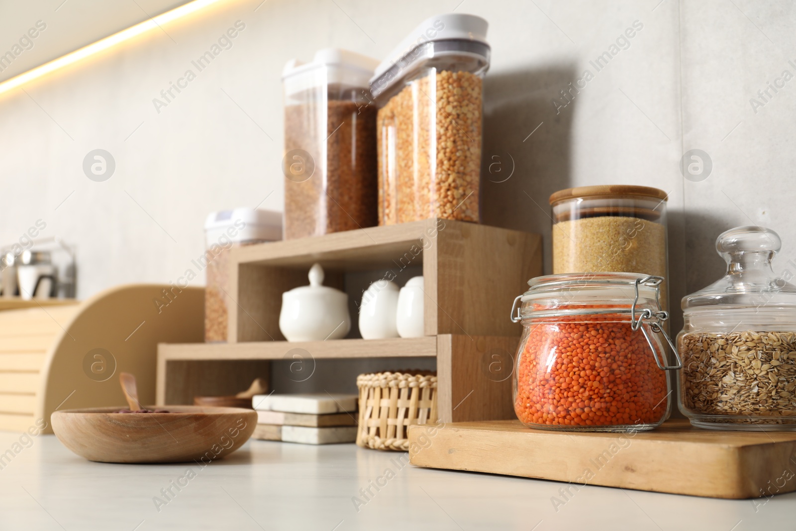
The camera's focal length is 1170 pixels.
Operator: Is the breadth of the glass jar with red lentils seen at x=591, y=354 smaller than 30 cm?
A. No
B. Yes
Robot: B
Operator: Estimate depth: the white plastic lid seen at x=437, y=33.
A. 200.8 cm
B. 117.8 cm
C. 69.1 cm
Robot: B
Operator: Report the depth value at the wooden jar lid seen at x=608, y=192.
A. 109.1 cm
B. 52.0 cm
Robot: A
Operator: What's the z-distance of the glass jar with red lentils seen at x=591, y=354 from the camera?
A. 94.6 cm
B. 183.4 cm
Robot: A
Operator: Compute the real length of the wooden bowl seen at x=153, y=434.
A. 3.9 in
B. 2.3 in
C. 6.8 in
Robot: C
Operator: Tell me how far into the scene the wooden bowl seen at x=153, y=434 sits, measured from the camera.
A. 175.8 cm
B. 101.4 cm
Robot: B
